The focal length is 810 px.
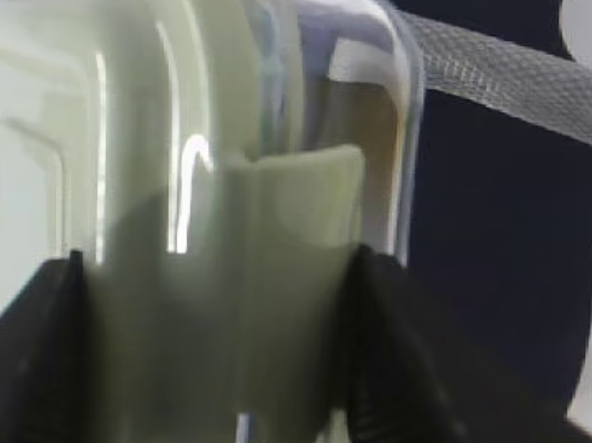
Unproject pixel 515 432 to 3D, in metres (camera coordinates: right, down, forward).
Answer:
(0.019, 0.018, 0.077)

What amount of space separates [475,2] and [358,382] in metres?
0.167

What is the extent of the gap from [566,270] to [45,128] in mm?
184

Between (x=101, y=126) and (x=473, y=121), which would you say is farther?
(x=473, y=121)

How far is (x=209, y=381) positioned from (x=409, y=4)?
0.166 metres

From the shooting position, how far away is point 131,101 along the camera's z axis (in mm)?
98

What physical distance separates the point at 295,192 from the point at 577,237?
179 mm

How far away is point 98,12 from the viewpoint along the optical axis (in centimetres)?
10.1

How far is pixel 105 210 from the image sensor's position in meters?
0.102

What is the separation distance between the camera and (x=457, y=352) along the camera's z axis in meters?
0.091

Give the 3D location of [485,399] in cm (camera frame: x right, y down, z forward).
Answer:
(1.8, 1.7, 8.3)

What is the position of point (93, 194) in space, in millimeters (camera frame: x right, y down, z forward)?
(-26, -3, 104)

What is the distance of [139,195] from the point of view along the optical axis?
0.100 metres

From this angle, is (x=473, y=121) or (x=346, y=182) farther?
(x=473, y=121)

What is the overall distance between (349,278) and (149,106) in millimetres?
35

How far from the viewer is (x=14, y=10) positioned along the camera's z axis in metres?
0.117

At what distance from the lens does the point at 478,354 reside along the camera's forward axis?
0.300 feet

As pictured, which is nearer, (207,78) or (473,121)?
(207,78)

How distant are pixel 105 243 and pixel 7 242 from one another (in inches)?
1.67

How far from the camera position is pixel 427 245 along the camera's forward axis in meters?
0.243

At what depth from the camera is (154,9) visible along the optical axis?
98mm
